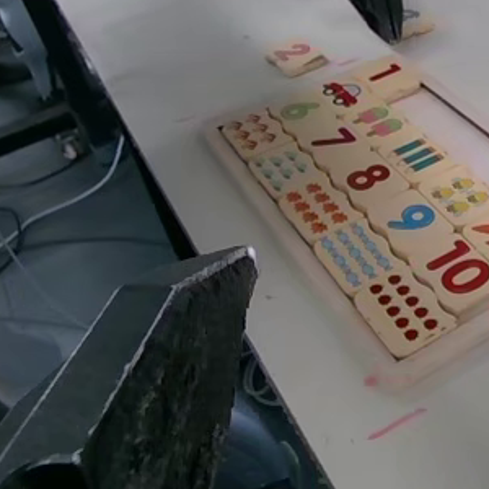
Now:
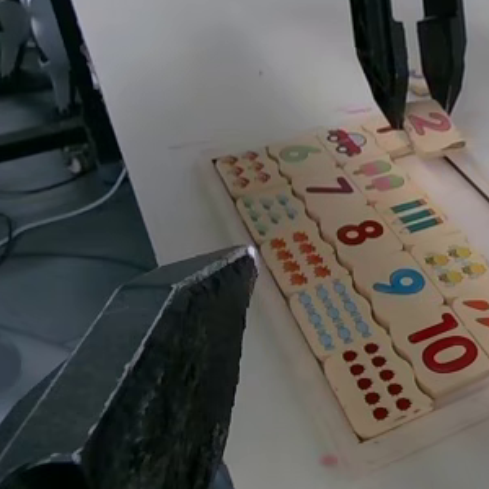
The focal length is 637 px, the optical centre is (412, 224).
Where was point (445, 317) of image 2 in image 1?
[458, 243]
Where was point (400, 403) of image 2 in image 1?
[427, 324]
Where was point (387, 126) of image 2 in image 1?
[378, 73]
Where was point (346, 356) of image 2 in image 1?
[373, 289]
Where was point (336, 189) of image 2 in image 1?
[340, 140]
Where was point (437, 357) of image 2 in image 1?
[455, 280]
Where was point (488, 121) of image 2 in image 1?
[473, 56]
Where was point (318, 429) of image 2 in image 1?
[358, 355]
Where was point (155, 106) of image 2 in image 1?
[154, 83]
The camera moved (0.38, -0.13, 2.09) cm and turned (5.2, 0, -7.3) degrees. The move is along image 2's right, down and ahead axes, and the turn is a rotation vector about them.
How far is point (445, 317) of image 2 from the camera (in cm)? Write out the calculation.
Match in image 1: (458, 243)
Lens distortion: small
With the camera's turn undone = (458, 243) rotated by (-5.2, 0, 7.3) degrees = (452, 307)
Shift in y = 307 - 317 = -10 px
Pixels from centre = 307 - 224 = 83 px
Depth = (focal length · move down - pixels from centre · move ahead) / shift = (637 · (-0.13) - 83 · 2.09) / (-10) = (-82.81 - 173.47) / (-10) = -256.28 / (-10) = 25.6 cm
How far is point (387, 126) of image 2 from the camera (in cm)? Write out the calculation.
Match in image 1: (378, 73)
Lens distortion: small
With the camera's turn undone = (378, 73) rotated by (-5.2, 0, 7.3) degrees = (394, 130)
Shift in x = 394 - 387 = 7 px, too small to triangulate
Depth ≈ 35.8 cm
